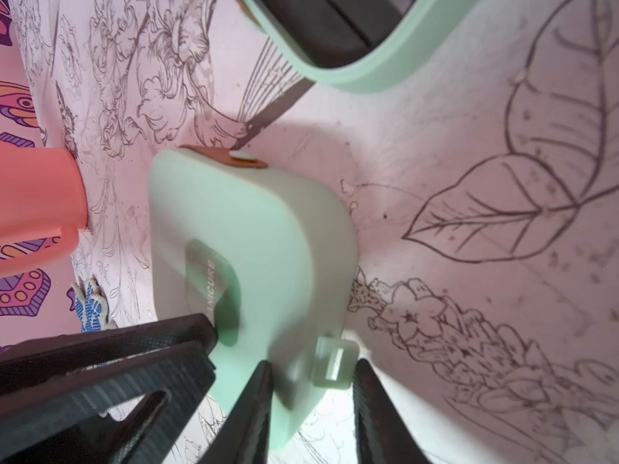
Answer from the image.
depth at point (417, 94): 0.08 metres
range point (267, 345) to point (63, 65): 0.35 metres
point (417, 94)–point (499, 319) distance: 0.06 metres
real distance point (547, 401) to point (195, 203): 0.13 metres
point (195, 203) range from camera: 0.11 metres
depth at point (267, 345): 0.10 metres
